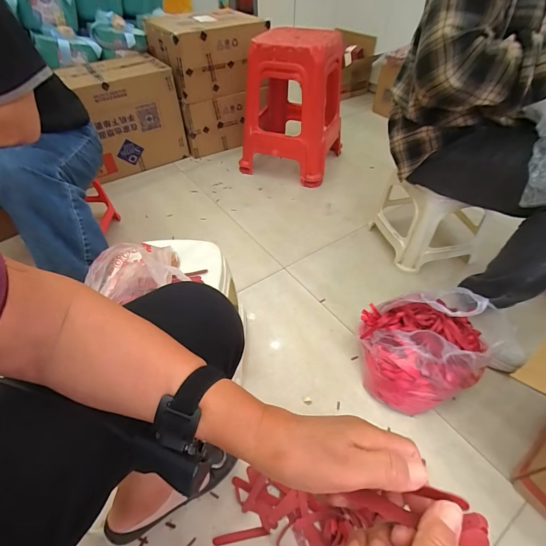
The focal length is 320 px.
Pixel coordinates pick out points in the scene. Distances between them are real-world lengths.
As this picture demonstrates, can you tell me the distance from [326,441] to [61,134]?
892 millimetres

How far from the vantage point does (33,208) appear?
0.666 metres

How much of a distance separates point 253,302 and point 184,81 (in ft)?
3.321

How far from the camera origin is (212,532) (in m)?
0.593

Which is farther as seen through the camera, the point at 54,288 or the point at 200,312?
the point at 200,312

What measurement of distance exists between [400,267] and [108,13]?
5.093ft

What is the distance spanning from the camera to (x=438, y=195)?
0.877m

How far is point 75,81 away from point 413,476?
161.9 cm

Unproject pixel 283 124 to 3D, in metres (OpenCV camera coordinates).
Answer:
(0.052, -0.736, 1.624)

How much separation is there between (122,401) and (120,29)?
1693 mm

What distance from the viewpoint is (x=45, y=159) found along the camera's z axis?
0.650m

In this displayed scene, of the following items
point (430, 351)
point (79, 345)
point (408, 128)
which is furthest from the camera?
point (408, 128)

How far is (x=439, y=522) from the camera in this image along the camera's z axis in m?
0.216

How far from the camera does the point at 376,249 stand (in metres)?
1.128

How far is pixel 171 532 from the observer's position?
593 mm

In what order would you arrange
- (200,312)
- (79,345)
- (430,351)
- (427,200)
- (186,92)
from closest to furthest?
(79,345), (200,312), (430,351), (427,200), (186,92)

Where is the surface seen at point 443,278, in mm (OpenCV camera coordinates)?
(557, 20, 1058)

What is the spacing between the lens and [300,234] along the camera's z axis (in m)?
1.174

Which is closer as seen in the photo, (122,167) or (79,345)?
(79,345)

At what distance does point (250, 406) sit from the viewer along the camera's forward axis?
0.841ft

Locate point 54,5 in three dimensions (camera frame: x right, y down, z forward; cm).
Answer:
(-82.8, -101.1, 124.6)

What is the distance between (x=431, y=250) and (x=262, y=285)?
1.727 feet

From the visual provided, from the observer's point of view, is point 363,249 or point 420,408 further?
point 363,249
